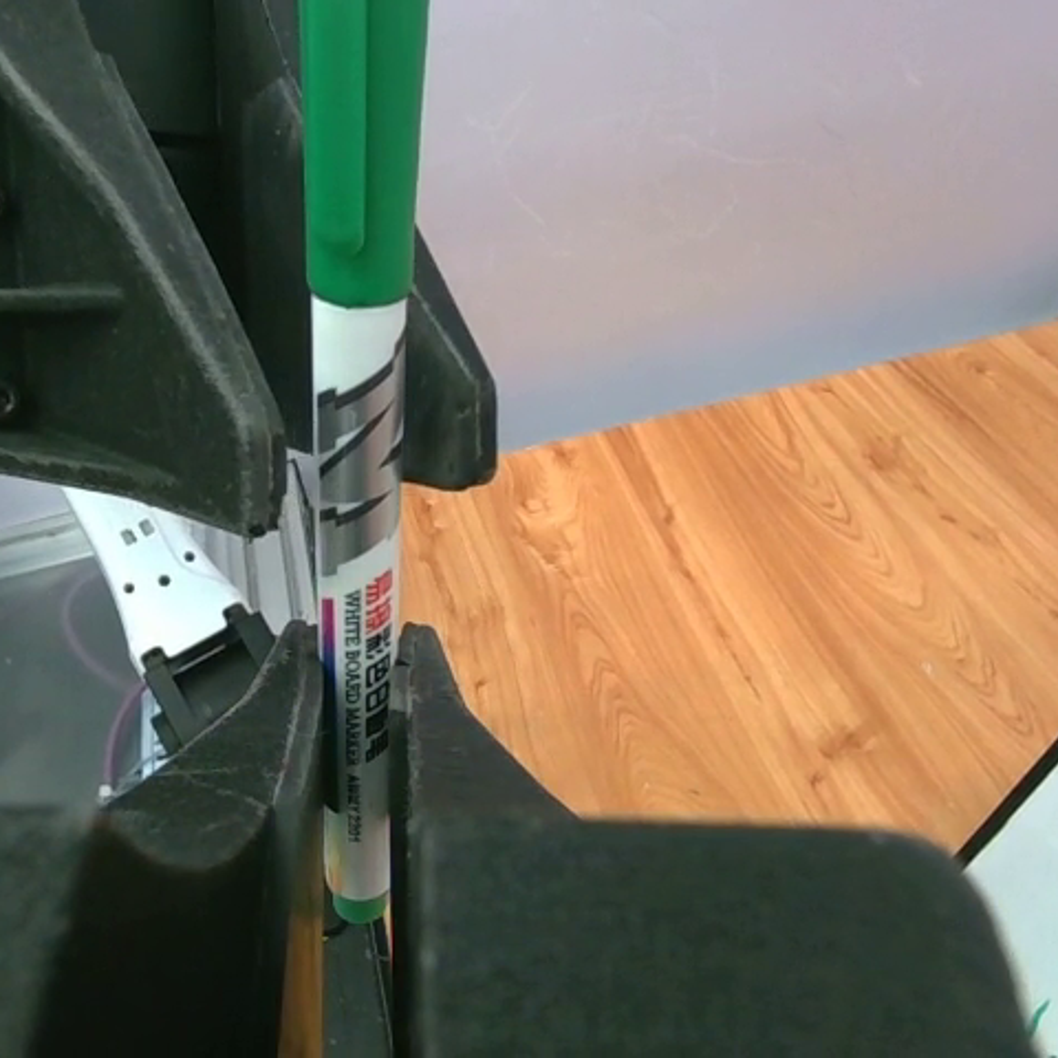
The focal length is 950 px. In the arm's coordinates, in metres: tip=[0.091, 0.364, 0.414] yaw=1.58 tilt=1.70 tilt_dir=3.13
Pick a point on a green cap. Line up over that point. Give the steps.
Green cap: pixel (360, 175)
Going straight down, the gripper lands: below the picture
Offset right in the picture ≈ 0.012 m
Offset up in the picture ≈ -0.013 m (measured in the arm's xy plane; from this camera angle, the point appears above the landing spot)
Picture right, in the arm's axes = (cos(yaw), sin(yaw)) = (cos(1.58), sin(1.58)) = (-0.009, 1.000)
Picture up, in the arm's axes = (-sin(yaw), cos(yaw)) = (-1.000, -0.009)
Move = offset right × picture right + offset up × picture up = 0.012 × (-0.009, 1.000) + (-0.013) × (-1.000, -0.009) = (0.013, 0.012) m
Goal = tip + move = (0.091, 0.364) + (0.013, 0.012) = (0.104, 0.376) m
Distance to move = √(0.013² + 0.012²) = 0.018 m
Already lined up (within 0.02 m)? 0.018 < 0.02, so yes
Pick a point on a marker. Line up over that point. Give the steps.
Marker: pixel (373, 60)
Going straight down, the gripper lands: below the picture
Offset right in the picture ≈ 0.015 m
Offset up in the picture ≈ -0.011 m (measured in the arm's xy plane; from this camera angle, the point appears above the landing spot)
Picture right, in the arm's axes = (cos(yaw), sin(yaw)) = (cos(1.58), sin(1.58)) = (-0.009, 1.000)
Picture up, in the arm's axes = (-sin(yaw), cos(yaw)) = (-1.000, -0.009)
Move = offset right × picture right + offset up × picture up = 0.015 × (-0.009, 1.000) + (-0.011) × (-1.000, -0.009) = (0.011, 0.015) m
Goal = tip + move = (0.091, 0.364) + (0.011, 0.015) = (0.102, 0.379) m
Distance to move = √(0.011² + 0.015²) = 0.019 m
Already lined up (within 0.02 m)? 0.019 < 0.02, so yes
